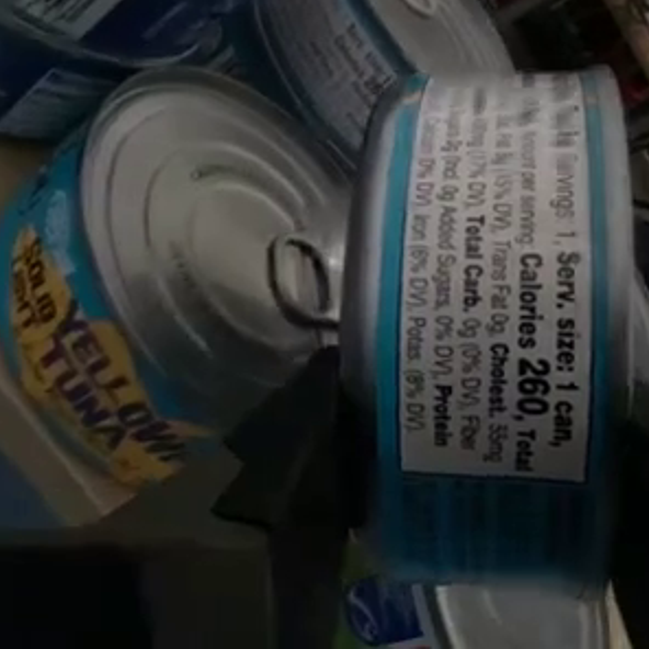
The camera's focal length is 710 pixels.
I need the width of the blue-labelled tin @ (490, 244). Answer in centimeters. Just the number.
3.2
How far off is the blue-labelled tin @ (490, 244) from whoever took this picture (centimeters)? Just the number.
8.0
